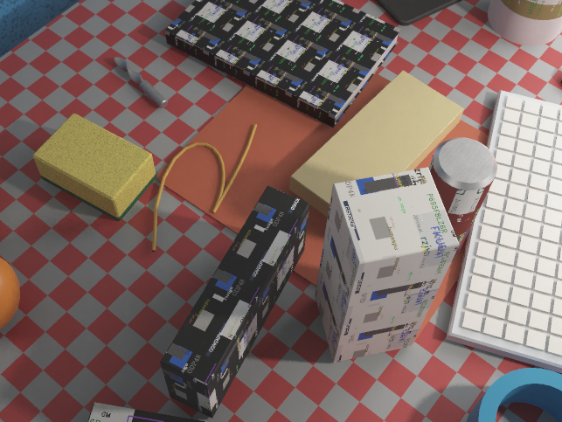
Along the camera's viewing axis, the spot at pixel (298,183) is 73.6 centimetres out.
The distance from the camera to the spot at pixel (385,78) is 84.4 centimetres.
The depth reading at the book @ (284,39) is 83.9 centimetres.
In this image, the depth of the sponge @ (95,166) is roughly 72.0 centimetres.
